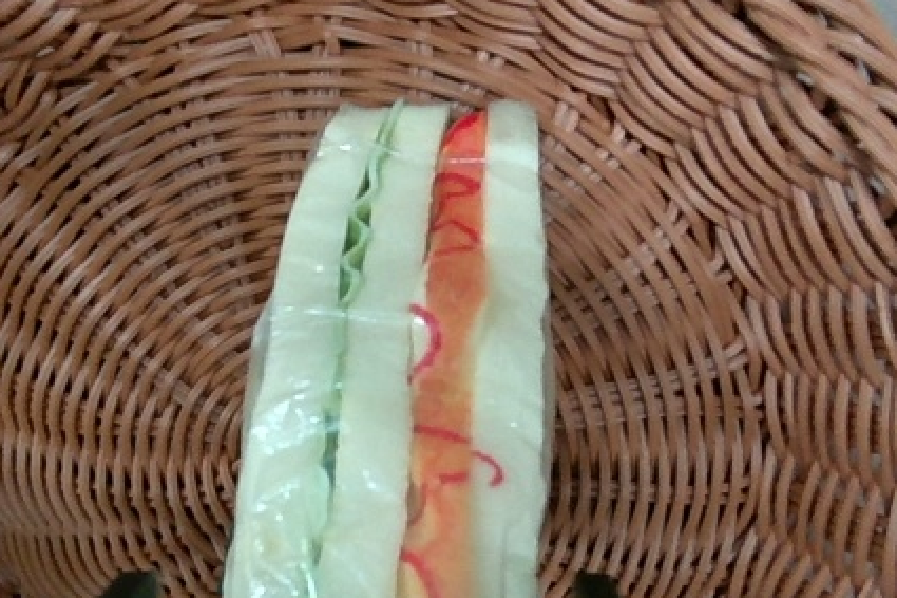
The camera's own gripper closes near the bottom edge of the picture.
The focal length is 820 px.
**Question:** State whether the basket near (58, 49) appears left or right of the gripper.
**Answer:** Left.

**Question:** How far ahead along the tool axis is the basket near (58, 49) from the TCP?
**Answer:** 0.040m.

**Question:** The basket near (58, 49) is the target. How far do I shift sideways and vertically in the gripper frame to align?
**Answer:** Left: 0.072m; up: 0.112m.

